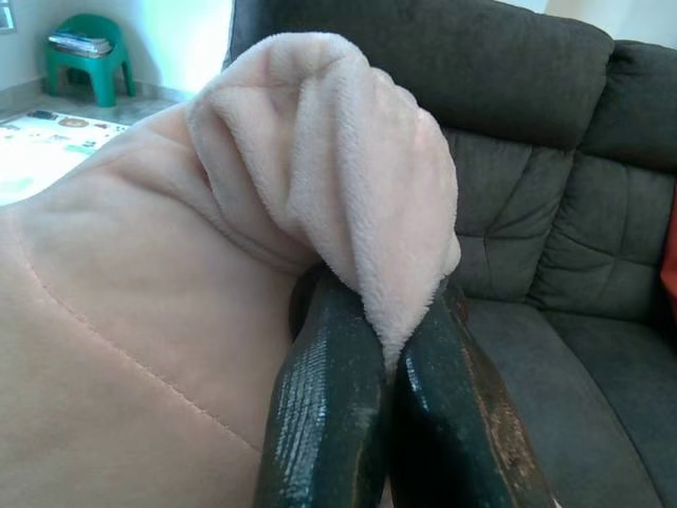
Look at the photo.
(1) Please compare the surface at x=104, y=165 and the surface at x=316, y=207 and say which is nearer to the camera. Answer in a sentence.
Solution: The surface at x=316, y=207 is the nearer one.
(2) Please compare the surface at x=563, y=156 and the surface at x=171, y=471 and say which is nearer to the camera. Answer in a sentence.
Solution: The surface at x=171, y=471 is the nearer one.
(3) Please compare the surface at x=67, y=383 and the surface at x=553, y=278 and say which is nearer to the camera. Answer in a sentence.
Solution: The surface at x=67, y=383 is the nearer one.
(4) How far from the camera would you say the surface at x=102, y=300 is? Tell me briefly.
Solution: Looks like 9.1 cm.
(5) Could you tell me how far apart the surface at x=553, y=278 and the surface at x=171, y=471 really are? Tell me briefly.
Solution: About 94.0 cm, straight-line.
